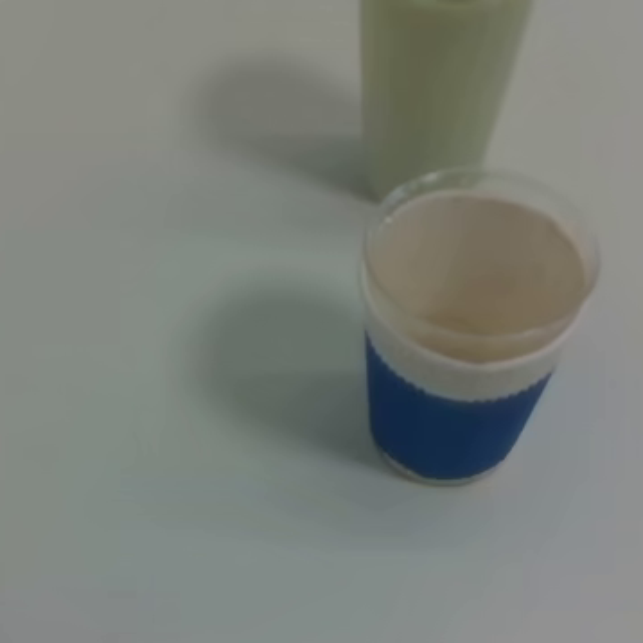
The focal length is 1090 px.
### With y measured downward from the top of the image, whose center has the higher y number, the blue-sleeved cup or the bottle located at (x=437, y=54)?
The blue-sleeved cup

### To slide the blue-sleeved cup to the horizontal centre of the photo, which way should it move, right or left?
Left

